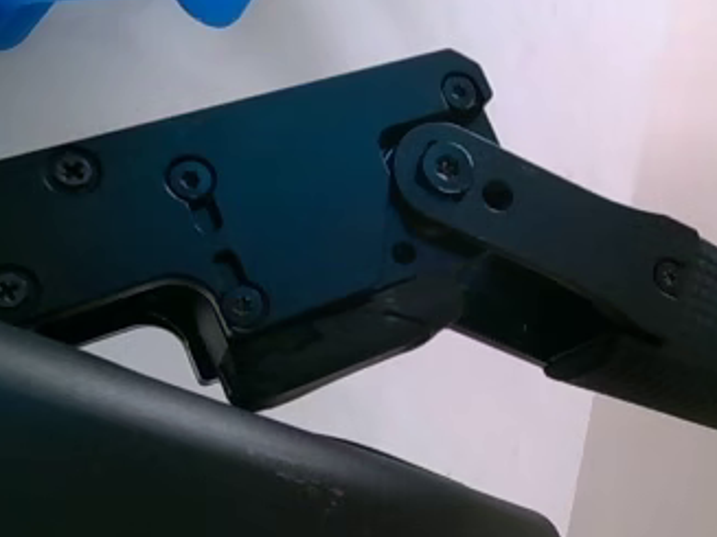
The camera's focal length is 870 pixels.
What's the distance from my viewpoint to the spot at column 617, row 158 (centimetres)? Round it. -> Around 59 cm
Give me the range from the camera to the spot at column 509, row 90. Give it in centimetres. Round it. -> Around 45 cm
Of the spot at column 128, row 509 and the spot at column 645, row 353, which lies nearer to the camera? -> The spot at column 128, row 509
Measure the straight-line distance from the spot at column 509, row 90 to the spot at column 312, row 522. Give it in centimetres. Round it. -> Around 40 cm
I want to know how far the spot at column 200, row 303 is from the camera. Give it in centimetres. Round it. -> Around 8 cm
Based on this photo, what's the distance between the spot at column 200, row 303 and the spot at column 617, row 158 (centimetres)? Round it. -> Around 55 cm
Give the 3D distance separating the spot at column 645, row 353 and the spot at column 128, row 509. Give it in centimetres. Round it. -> Around 5 cm
